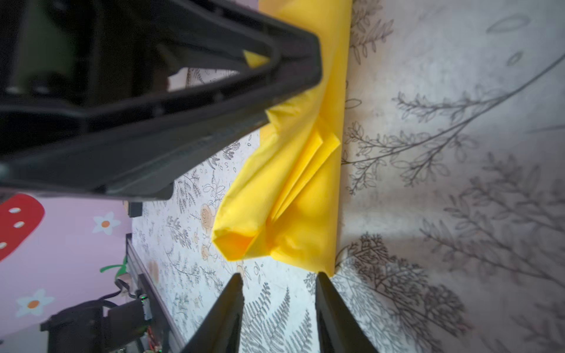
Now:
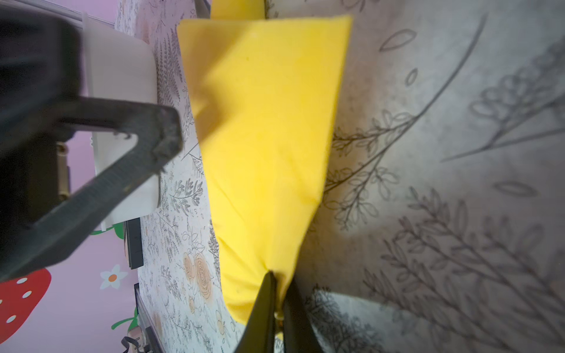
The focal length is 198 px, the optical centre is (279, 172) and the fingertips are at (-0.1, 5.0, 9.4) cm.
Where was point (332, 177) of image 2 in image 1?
[406, 140]
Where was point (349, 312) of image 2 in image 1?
[398, 254]
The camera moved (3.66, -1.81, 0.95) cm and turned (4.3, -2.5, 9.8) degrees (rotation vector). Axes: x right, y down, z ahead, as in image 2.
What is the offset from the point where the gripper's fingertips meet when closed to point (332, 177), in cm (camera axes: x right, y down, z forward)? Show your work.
Match in image 1: (406, 140)
Lens distortion: small
With the camera's turn undone = (406, 140) rotated by (-4.3, 2.5, -9.8) degrees = (410, 132)
Disparity in x = 410 - 332 = 78 px
Pixels from centre = 410 - 279 = 131 px
Depth = (focal length * move right - pixels from centre * move ahead) / disparity = (198 * 3.66 - 131 * 0.95) / 78 = (724.68 - 124.45) / 78 = 600.23 / 78 = 7.7 cm
Right of the camera = (x - centre x) * depth / focal length = (332 - 279) * 7.7 / 198 = 2.1 cm
Down from the camera = (y - centre y) * depth / focal length = (177 - 172) * 7.7 / 198 = 0.2 cm
From the fingertips = (right, down, depth) - fingertips = (2.1, 0.2, 7.7) - (-0.1, 5.0, 9.4) = (2.2, -4.8, -1.7) cm
Would the fingertips close on that exact spot? no
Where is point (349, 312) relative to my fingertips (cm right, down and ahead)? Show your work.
Match in image 1: (398, 254)
Lens distortion: small
With the camera's turn undone = (398, 254) rotated by (-4.3, 2.5, -9.8) degrees = (429, 251)
Disparity in x = 429 - 349 = 80 px
Pixels from centre = 429 - 279 = 150 px
Depth = (focal length * move right - pixels from centre * move ahead) / disparity = (198 * 3.66 - 150 * 0.95) / 80 = (724.68 - 142.5) / 80 = 582.18 / 80 = 7.3 cm
Right of the camera ≈ 2.6 cm
Down from the camera ≈ 4.8 cm
From the fingertips = (right, down, depth) - fingertips = (2.6, 4.8, 7.3) - (-0.1, 5.0, 9.4) = (2.7, -0.2, -2.1) cm
Would the fingertips close on that exact spot? maybe
